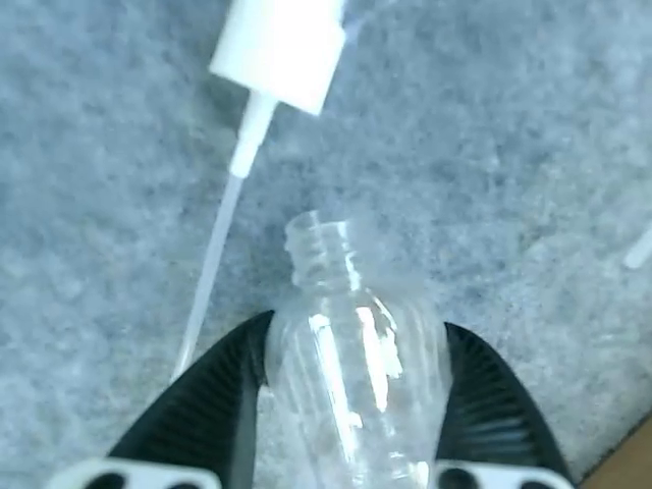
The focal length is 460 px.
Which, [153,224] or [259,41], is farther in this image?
[153,224]

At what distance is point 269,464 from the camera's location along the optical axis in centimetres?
13.6

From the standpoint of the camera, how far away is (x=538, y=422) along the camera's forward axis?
0.289 feet

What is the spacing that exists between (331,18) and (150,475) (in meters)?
0.084

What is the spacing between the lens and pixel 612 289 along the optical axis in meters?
0.129

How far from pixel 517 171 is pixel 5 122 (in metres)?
0.119

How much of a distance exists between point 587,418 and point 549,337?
34 mm

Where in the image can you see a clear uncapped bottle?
[351, 387]

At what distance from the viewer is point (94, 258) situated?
11.1 centimetres

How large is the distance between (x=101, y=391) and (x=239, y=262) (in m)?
0.052

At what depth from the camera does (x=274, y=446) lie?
134 mm

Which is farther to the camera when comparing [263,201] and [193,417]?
[263,201]

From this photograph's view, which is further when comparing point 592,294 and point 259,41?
point 592,294

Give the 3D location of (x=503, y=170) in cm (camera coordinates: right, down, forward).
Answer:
(4.1, -1.9, 11.5)

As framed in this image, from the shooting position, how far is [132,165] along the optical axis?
105mm

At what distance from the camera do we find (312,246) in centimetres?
11.3

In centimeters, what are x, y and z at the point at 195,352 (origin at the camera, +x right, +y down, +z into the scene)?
(-3.8, 2.9, 12.2)

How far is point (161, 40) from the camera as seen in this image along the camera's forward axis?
98 millimetres
